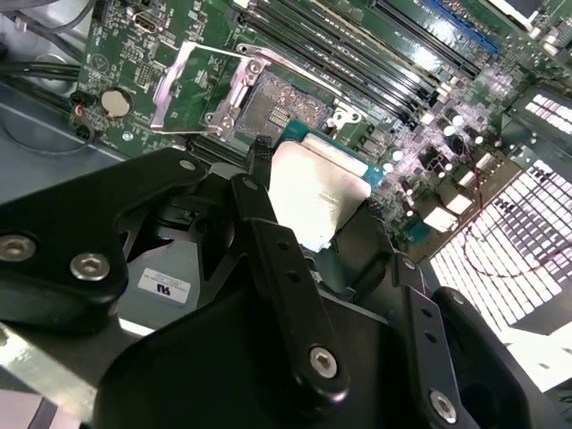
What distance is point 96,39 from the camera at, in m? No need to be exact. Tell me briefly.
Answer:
Looking through the camera, point 96,39 is about 0.24 m away.
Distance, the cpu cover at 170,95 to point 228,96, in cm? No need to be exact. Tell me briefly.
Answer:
The Euclidean distance from the cpu cover at 170,95 to point 228,96 measures 5 cm.
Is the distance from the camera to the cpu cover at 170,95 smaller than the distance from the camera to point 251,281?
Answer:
No.
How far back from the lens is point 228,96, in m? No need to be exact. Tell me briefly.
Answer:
The distance between the lens and point 228,96 is 0.25 m.
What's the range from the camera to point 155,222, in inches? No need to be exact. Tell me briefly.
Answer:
From the viewpoint of this photo, point 155,222 is 4 in away.
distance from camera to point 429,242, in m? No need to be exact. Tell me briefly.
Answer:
Along the camera's viewing axis, point 429,242 is 0.31 m out.
